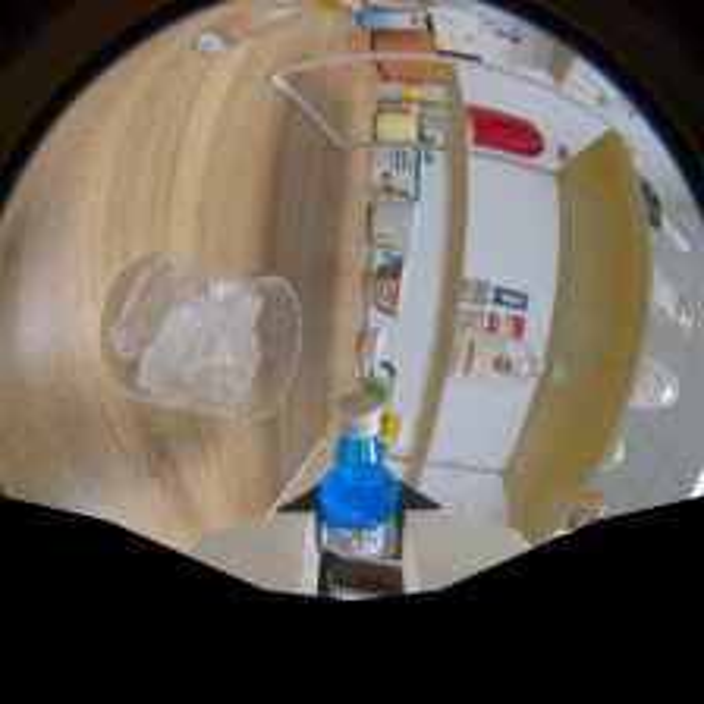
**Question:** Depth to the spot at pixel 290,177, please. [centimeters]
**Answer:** about 23 cm

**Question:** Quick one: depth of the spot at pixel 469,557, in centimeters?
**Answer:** about 6 cm

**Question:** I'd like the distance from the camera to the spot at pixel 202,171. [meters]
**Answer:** about 0.13 m

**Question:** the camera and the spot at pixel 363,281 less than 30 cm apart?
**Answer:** no

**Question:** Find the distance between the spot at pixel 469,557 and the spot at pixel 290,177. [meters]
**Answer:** about 0.30 m

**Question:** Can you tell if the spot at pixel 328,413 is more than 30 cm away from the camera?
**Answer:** yes

